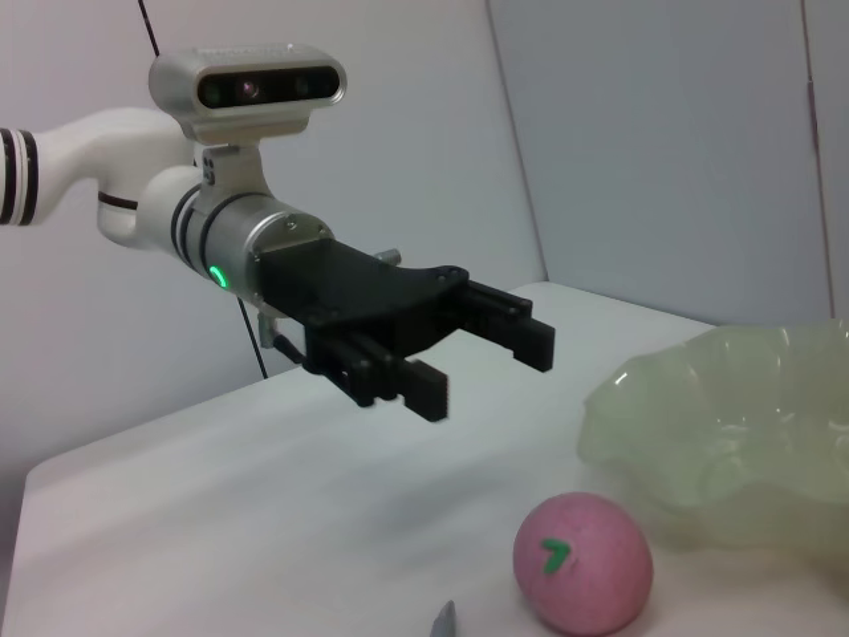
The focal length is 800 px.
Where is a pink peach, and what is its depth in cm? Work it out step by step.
Pixel: (585, 560)
Opposite edges: (514, 564), (652, 564)
Size in pixels = 652 - 514 = 138 px
Actual size ≈ 6.6 cm
Distance = focal length * actual size / size in pixels = 800 * 6.6 / 138 = 38.3 cm
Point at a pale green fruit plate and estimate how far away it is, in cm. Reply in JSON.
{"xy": [717, 412], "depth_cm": 53.2}
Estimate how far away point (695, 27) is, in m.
0.63
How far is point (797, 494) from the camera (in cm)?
35.8
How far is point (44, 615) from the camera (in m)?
0.53
